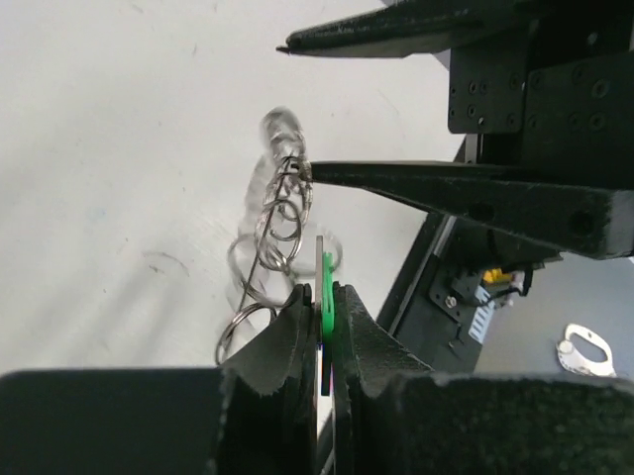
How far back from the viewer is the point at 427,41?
162mm

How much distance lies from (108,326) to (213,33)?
1.097 ft

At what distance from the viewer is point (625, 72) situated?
0.417 ft

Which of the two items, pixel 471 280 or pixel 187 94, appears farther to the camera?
pixel 471 280

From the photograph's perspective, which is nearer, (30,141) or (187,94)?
(30,141)

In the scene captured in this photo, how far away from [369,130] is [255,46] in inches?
6.92

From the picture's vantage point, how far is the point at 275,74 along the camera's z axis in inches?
20.43

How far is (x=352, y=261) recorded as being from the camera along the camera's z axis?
0.513 meters

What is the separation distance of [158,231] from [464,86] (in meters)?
0.319

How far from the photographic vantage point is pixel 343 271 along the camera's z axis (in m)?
0.505

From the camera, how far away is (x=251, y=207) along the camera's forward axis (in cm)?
46.8

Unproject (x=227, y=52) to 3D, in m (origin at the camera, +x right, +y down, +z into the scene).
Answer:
(-0.102, -0.210, 0.494)

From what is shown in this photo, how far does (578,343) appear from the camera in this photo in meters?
0.698

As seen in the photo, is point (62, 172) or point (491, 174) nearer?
point (491, 174)

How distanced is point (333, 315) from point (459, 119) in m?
0.134

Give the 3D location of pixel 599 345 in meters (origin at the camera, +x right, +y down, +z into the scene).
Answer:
(0.495, 0.190, 0.723)

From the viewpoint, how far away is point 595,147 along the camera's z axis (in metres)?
0.138

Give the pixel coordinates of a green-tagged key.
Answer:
[329,289]
